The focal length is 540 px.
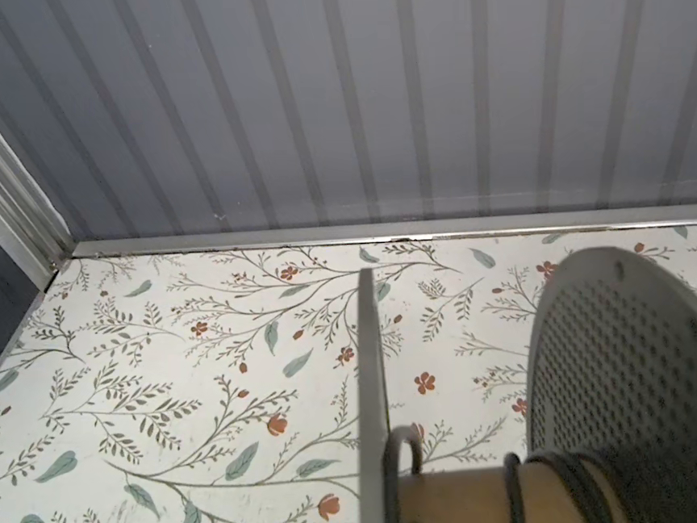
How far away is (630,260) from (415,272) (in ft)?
1.201

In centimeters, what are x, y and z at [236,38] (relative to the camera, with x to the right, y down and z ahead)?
(-9.1, -17.3, 45.0)

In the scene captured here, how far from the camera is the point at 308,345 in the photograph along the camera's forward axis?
46.3cm

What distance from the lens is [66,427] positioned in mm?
460

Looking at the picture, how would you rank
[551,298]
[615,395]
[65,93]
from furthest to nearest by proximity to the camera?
[65,93]
[551,298]
[615,395]

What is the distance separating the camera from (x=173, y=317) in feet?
1.687

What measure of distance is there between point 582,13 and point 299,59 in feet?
0.739

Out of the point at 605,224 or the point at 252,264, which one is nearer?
the point at 605,224

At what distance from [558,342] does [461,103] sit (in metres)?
0.331

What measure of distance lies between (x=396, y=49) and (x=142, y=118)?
9.83 inches

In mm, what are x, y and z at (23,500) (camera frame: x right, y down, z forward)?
(-241, 166, 425)

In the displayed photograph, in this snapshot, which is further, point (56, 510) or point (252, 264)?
point (252, 264)

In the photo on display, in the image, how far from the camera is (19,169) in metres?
0.582

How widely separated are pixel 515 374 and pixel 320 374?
0.501 feet

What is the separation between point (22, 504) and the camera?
42.4 cm

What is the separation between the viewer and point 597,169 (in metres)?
0.491

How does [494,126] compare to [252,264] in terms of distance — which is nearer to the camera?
[494,126]

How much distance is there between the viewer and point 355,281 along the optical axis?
498 mm

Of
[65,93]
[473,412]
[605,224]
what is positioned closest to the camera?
[473,412]

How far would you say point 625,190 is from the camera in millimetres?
502

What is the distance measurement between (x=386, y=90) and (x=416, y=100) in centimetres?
2.8

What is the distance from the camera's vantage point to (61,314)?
1.801 ft

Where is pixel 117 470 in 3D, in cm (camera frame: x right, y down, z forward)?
(-17.2, 14.7, 42.4)
